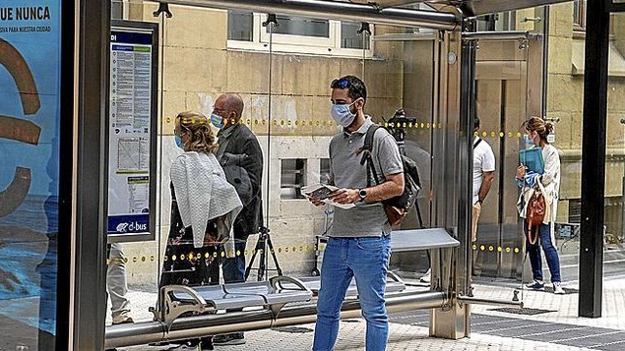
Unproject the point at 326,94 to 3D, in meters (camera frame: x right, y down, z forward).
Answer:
(0.10, -0.61, 10.81)

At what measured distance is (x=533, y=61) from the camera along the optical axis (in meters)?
13.2

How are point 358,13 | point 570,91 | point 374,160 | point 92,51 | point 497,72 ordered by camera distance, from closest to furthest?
point 92,51, point 374,160, point 358,13, point 497,72, point 570,91

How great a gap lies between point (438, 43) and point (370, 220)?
3.04 metres

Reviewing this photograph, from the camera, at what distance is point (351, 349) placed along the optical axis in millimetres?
11532

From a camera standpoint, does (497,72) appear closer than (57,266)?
No

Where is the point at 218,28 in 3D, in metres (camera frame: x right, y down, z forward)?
(-0.65, -1.03, 9.93)

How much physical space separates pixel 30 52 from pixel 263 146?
161 inches

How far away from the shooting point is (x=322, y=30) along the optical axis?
422 inches

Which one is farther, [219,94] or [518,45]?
[518,45]

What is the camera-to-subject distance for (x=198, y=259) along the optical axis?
10.1 m

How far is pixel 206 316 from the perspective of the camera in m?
9.91

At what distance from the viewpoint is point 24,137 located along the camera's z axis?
666 cm

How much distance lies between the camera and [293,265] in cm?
1076

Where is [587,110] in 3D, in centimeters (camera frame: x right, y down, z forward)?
(263, -62, 1363)

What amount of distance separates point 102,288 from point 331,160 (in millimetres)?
3242

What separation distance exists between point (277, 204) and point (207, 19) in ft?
5.14

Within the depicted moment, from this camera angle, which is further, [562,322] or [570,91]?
[570,91]

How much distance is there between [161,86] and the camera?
978cm

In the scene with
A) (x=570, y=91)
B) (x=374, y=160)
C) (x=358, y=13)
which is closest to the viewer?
(x=374, y=160)

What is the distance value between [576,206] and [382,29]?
7609mm

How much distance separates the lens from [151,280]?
982 centimetres

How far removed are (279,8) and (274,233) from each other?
65.9 inches
